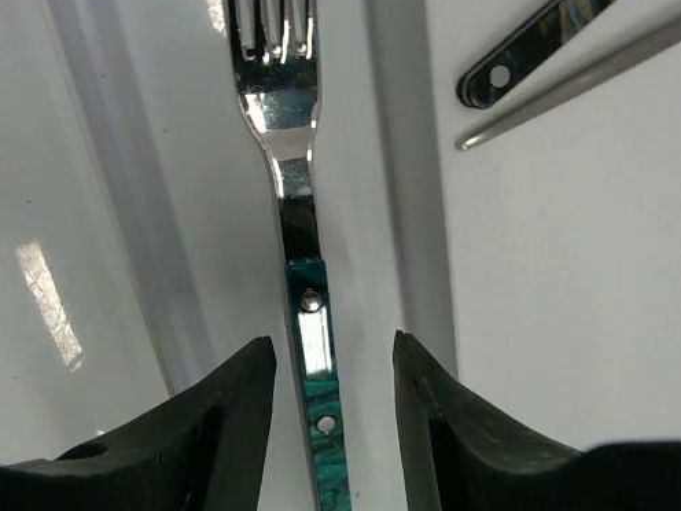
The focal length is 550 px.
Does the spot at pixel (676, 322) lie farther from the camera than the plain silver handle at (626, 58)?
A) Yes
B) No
A
